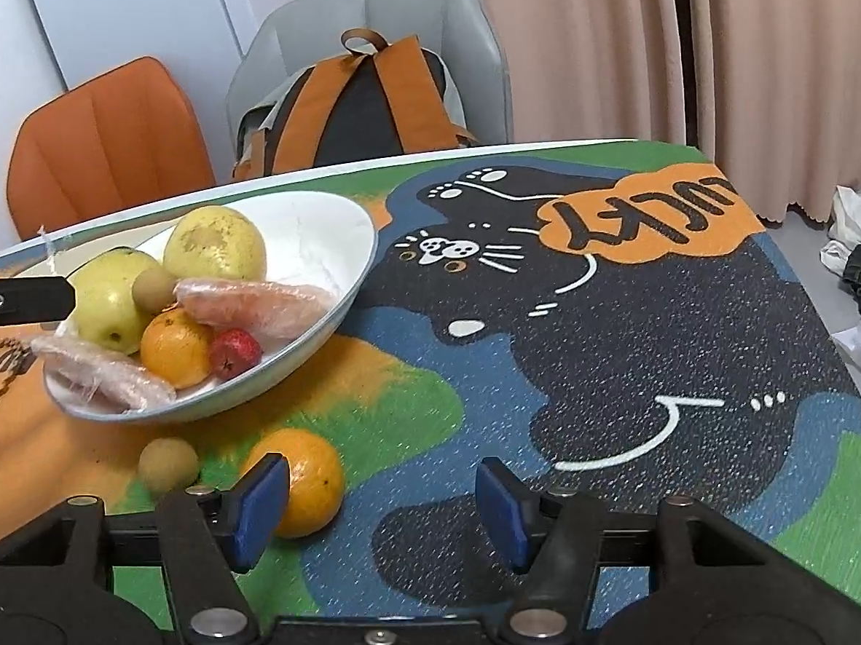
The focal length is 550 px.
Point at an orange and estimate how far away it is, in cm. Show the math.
Pixel: (317, 474)
Opposite edges: (271, 433), (325, 525)
Size in the image = √((325 - 271)² + (525 - 433)²) = 107 px
Actual size ≈ 3.8 cm
Depth = focal length · actual size / size in the image = 550 · 3.8 / 107 = 19.5 cm
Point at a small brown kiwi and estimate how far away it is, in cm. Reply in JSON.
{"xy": [151, 290], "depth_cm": 27.0}
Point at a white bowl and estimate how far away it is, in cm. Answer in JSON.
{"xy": [321, 237], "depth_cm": 32.5}
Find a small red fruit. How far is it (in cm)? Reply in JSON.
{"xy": [237, 352], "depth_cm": 25.0}
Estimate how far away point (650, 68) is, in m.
1.220
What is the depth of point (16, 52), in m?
0.938
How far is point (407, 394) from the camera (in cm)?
24.2
